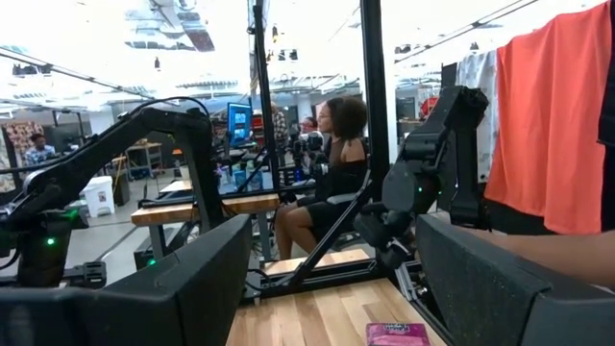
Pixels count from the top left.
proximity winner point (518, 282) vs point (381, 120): point (518, 282)
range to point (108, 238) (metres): 3.88
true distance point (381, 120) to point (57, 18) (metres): 5.46
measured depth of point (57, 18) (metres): 4.23
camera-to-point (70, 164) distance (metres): 0.47
